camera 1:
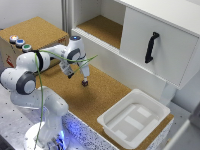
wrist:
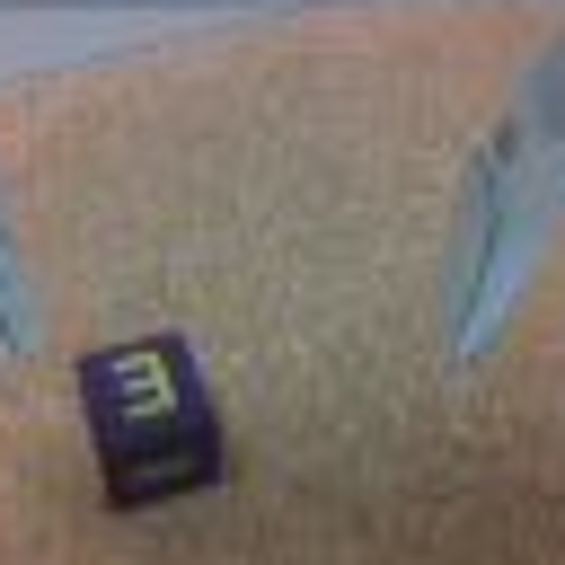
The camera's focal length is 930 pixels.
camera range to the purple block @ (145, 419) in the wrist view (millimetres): 260
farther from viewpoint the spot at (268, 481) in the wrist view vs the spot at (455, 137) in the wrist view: spot at (455, 137) in the wrist view
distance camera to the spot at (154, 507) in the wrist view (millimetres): 279
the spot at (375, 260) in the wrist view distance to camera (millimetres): 353
